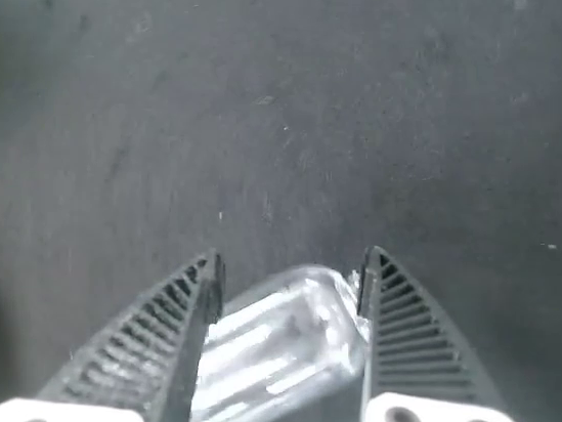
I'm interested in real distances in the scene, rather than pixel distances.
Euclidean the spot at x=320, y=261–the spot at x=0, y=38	20.9 cm
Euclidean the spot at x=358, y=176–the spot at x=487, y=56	6.5 cm
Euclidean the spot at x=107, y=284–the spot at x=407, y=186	13.3 cm
